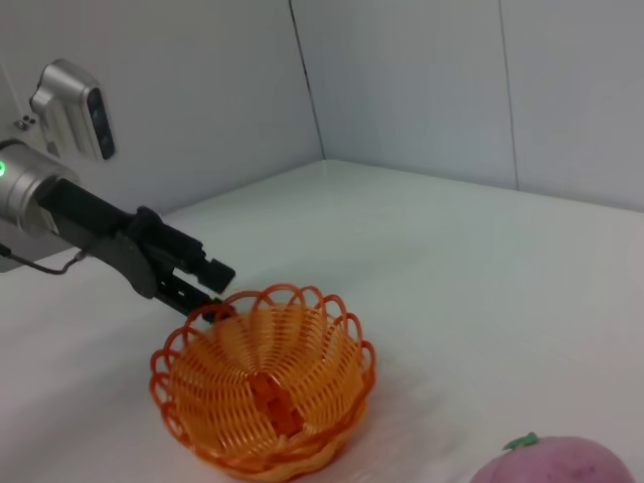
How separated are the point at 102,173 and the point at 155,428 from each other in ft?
1.708

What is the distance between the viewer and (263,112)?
2.996ft

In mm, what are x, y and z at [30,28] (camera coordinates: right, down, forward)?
(-359, -258, 740)

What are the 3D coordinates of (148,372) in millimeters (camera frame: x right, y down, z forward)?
(-135, 98, 460)

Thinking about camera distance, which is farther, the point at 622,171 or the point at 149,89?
the point at 149,89

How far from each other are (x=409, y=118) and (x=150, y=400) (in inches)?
18.99

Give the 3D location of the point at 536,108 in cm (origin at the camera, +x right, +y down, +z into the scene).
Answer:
(19.9, -12.9, 58.6)

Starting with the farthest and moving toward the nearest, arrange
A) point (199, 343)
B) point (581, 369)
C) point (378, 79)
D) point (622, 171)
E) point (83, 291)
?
point (378, 79) → point (83, 291) → point (622, 171) → point (199, 343) → point (581, 369)

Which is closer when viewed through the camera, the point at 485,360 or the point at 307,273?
the point at 485,360

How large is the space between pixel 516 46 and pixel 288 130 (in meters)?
0.435

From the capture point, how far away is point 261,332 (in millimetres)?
436

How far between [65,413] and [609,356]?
1.182ft

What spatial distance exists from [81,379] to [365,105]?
52.1 cm

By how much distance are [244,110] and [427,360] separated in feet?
1.980

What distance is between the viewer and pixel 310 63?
0.909 m

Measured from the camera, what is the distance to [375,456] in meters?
0.323

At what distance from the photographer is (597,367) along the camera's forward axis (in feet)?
1.147

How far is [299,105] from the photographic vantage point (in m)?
0.939

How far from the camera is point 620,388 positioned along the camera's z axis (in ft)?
1.080

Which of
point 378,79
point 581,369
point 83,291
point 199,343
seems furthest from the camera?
point 378,79

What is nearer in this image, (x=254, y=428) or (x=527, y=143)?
(x=254, y=428)

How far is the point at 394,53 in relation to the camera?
29.00 inches

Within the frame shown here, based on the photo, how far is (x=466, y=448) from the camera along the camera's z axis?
12.36 inches
